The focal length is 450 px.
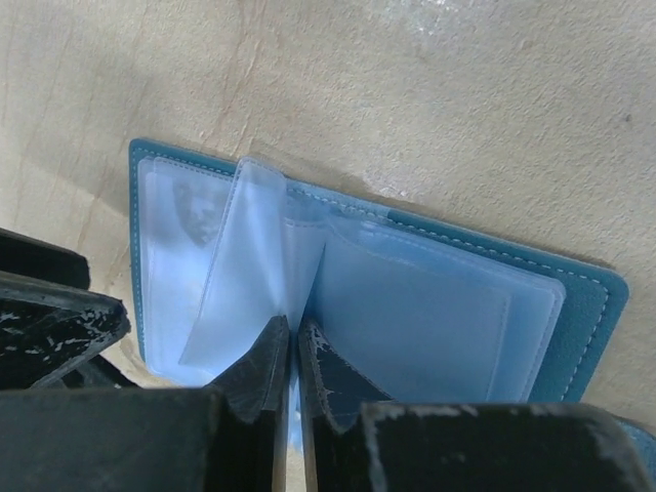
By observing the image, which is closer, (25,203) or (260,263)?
(260,263)

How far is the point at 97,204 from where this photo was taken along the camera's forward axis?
7.17 inches

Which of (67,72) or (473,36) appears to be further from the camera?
(67,72)

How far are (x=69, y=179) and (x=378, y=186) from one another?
0.458 ft

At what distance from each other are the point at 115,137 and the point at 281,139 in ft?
0.24

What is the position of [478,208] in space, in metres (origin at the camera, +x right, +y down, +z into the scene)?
(0.038, -0.010, 0.117)

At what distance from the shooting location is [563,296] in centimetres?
11.2

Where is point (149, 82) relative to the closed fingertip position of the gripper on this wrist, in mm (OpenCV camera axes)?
(-51, -84, 2)

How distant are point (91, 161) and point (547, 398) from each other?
0.592ft

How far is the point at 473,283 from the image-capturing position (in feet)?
0.39

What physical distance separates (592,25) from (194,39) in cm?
10.6

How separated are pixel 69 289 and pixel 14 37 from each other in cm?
12.6

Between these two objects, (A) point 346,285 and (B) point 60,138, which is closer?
(A) point 346,285

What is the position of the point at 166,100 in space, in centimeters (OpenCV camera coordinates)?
(-5.5, -4.9, 14.8)

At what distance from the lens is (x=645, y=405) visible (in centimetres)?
11.4

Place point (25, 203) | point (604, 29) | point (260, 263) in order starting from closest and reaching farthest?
1. point (604, 29)
2. point (260, 263)
3. point (25, 203)

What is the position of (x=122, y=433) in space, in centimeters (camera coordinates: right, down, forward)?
(-1.4, 1.3, 3.0)

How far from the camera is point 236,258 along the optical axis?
151mm

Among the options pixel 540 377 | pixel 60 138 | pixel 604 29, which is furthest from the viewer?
pixel 60 138

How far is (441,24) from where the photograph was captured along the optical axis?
10.6cm

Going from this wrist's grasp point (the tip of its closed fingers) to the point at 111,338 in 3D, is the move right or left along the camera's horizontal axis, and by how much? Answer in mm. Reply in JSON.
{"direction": "left", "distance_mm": 53}

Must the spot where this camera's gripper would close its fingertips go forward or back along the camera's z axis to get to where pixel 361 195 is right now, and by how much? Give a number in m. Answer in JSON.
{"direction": "back", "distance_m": 0.018}

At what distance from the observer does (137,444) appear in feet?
0.10

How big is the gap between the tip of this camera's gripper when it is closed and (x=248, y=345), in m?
0.02

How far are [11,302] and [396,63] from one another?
0.361 ft

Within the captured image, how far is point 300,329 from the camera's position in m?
0.13

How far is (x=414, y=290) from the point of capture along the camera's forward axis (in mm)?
127
